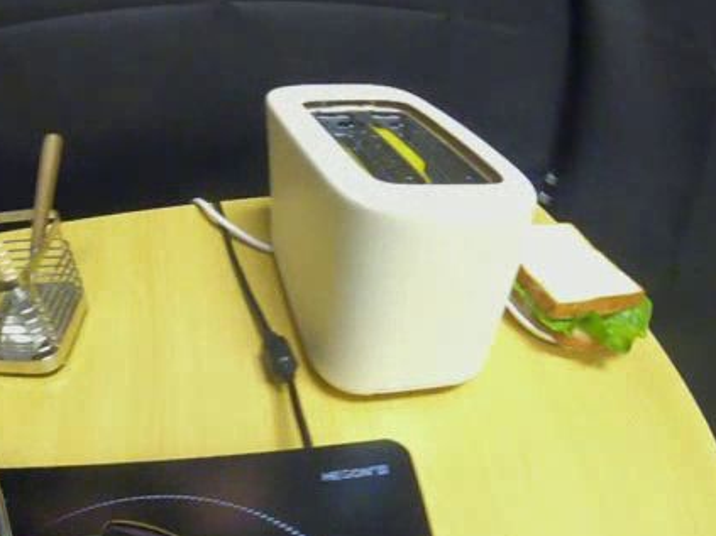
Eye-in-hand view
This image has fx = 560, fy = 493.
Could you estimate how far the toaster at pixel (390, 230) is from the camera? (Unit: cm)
28.4 cm.
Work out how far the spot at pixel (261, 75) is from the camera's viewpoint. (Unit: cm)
Roughly 67.1 cm from the viewpoint.
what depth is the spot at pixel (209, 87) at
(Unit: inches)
Around 25.7 in.
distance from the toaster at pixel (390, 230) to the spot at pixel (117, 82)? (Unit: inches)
Roughly 19.5 in.
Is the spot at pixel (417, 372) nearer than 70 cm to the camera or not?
Yes.
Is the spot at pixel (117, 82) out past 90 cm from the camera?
No.
